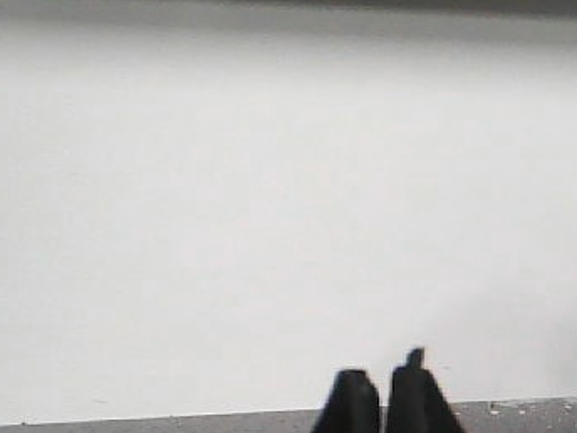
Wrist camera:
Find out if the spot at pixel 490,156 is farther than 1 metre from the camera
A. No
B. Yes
A. No
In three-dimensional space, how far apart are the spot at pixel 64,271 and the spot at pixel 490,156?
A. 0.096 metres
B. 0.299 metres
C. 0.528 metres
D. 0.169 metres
B. 0.299 metres
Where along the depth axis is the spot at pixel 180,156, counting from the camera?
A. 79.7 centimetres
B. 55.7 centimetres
B. 55.7 centimetres
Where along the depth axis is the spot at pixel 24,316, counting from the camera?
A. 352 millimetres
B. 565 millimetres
B. 565 millimetres
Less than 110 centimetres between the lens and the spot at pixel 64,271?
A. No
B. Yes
B. Yes
